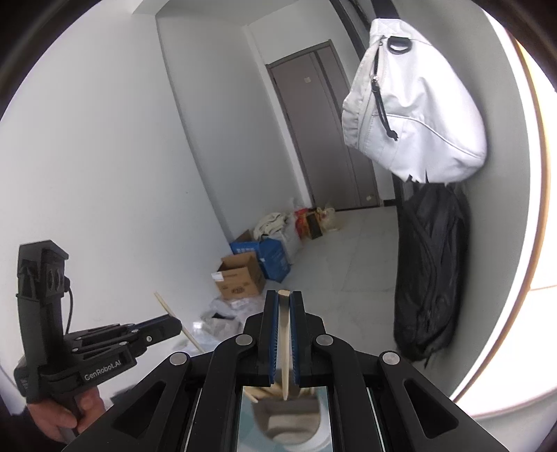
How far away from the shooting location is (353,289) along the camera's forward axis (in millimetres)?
1251

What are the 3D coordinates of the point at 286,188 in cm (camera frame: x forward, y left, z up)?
(229.5, -1.4, 57.7)

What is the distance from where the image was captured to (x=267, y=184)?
6.543 feet

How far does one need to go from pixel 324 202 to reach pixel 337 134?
0.861 m

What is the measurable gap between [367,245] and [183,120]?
1660 mm

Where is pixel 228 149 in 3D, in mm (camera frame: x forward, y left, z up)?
(1551, 447, 728)

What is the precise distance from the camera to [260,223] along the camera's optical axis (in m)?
1.657

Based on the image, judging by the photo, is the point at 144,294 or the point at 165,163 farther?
the point at 165,163

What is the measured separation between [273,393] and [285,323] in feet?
0.814

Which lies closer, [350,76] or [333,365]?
[333,365]

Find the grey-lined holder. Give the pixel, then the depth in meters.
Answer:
(288, 422), 0.264 meters

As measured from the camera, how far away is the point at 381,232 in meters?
1.752

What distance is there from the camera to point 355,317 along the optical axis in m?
1.046

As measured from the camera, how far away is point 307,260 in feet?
5.649

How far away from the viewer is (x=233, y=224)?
157.4 centimetres

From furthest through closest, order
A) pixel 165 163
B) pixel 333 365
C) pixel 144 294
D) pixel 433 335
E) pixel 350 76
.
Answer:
pixel 350 76, pixel 165 163, pixel 144 294, pixel 433 335, pixel 333 365

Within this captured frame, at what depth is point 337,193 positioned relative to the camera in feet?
8.091

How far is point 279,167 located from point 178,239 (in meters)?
1.426
